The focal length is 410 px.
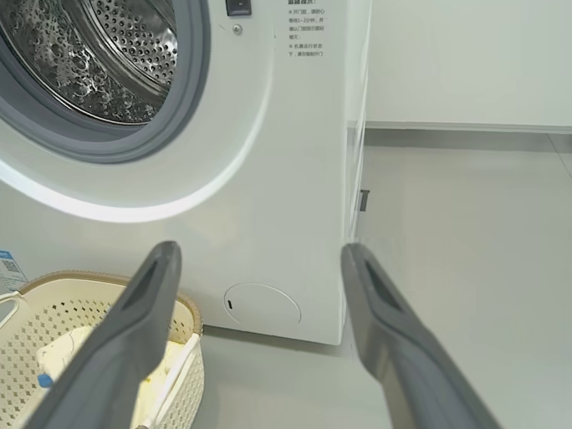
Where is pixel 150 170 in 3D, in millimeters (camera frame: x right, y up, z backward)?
(-148, 48, -437)

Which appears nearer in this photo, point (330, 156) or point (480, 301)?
point (330, 156)

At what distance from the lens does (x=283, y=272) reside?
0.468 meters

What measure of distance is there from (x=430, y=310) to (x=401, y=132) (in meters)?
0.590

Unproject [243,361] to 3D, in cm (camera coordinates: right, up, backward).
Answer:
(-5.7, -19.6, -54.9)

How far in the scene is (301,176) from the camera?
38.4cm

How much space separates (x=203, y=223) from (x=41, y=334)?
0.285 meters

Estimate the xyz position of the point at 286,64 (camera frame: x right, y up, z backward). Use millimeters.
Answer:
(0, 117, -324)

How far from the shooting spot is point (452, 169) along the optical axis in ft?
3.034

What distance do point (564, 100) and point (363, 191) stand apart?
1.431ft

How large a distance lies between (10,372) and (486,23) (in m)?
0.964

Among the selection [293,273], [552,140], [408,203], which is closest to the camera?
[293,273]

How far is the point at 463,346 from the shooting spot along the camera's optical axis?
1.845 feet

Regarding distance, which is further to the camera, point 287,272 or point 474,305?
point 474,305

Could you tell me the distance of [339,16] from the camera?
0.299m

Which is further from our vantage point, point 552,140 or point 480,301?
point 552,140

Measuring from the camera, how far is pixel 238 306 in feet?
1.713

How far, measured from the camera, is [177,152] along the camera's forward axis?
416 millimetres

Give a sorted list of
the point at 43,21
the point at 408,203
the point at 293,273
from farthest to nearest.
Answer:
the point at 408,203 → the point at 43,21 → the point at 293,273

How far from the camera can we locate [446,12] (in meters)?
0.809

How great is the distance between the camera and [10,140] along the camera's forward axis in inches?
17.64

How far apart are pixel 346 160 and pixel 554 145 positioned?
0.821 m

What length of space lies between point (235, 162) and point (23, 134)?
0.249 meters
